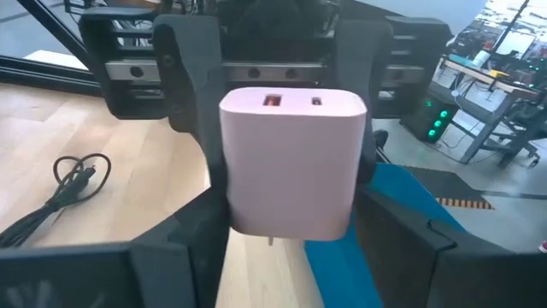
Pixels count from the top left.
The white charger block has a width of 1.5 inches.
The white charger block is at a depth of 3.0 inches.
